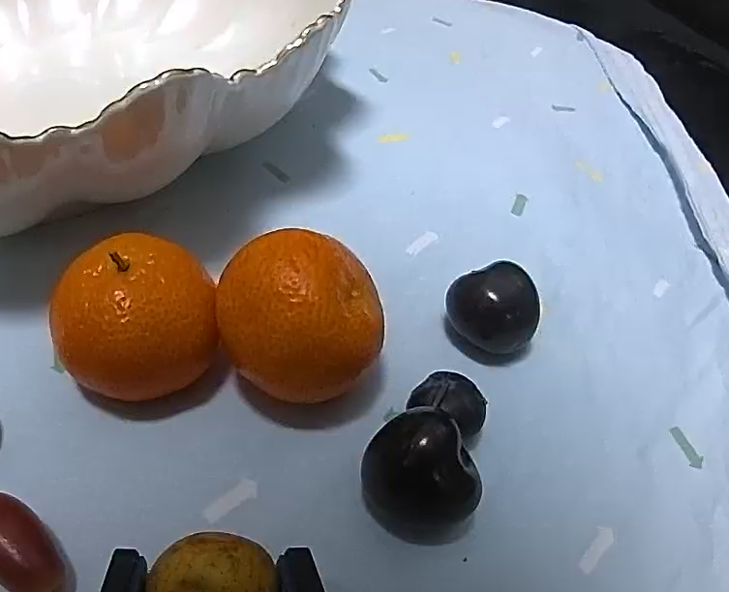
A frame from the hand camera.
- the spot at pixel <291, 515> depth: 0.134 meters.
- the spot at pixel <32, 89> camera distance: 0.263 meters.
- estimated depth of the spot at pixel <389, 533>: 0.134 meters.
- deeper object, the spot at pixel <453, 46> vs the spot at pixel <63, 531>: The spot at pixel <453, 46>.
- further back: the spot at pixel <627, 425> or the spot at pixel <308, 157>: The spot at pixel <308, 157>.
